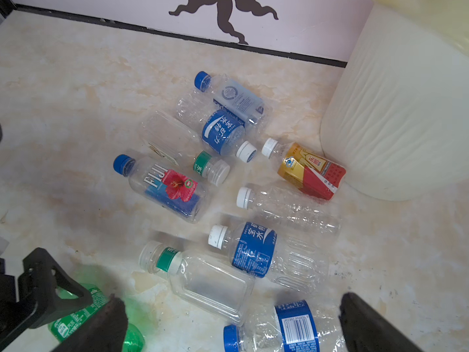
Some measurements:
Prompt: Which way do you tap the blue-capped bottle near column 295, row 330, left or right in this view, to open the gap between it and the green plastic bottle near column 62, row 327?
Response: right

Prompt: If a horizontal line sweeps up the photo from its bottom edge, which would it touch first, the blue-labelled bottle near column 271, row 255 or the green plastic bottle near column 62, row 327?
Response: the green plastic bottle

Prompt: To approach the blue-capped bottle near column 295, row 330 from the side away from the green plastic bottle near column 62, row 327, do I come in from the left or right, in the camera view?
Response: right

